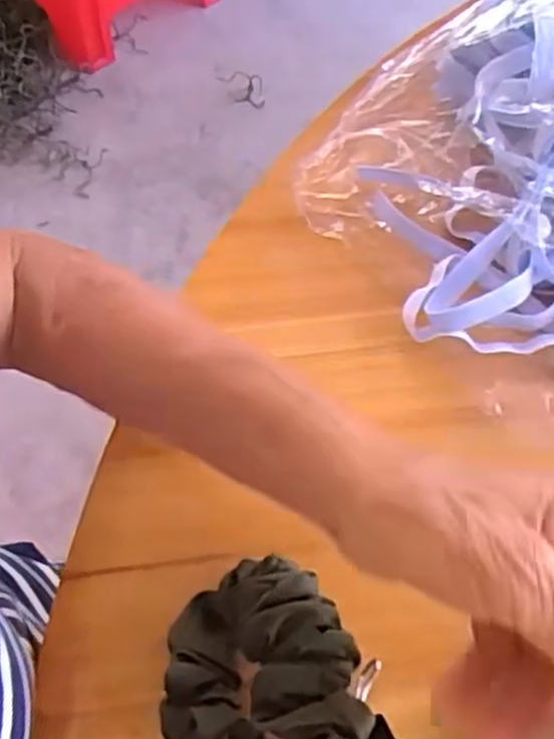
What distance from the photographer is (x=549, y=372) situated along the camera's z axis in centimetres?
38.5

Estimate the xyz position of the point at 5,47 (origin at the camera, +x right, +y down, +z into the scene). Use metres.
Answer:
(-0.531, -0.627, 1.398)

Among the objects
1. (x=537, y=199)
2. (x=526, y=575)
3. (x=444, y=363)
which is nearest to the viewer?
(x=526, y=575)

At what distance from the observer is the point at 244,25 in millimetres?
1442

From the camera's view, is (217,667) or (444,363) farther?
(444,363)

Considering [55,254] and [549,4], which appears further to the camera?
[549,4]

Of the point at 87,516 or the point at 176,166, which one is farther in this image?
the point at 176,166

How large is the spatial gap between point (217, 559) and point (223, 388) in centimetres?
10.8

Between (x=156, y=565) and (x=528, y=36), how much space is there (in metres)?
0.323

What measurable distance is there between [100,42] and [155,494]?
132.0cm

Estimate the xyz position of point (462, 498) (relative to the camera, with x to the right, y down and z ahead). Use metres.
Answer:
(0.053, 0.036, 0.227)

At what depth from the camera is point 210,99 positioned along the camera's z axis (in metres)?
1.440

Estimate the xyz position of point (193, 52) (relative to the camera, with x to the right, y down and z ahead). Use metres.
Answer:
(-0.170, -0.642, 1.461)

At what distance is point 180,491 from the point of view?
1.196ft

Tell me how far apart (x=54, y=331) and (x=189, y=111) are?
4.067ft

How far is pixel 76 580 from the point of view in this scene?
0.349 meters

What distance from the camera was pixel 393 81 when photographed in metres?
0.398

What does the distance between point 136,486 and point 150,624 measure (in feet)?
0.194

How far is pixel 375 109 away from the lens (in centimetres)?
39.7

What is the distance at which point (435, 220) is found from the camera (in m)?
0.422

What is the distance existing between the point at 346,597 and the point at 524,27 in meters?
0.296

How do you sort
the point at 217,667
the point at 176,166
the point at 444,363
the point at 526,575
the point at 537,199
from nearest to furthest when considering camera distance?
1. the point at 526,575
2. the point at 217,667
3. the point at 537,199
4. the point at 444,363
5. the point at 176,166

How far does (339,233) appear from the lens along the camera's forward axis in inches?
16.39
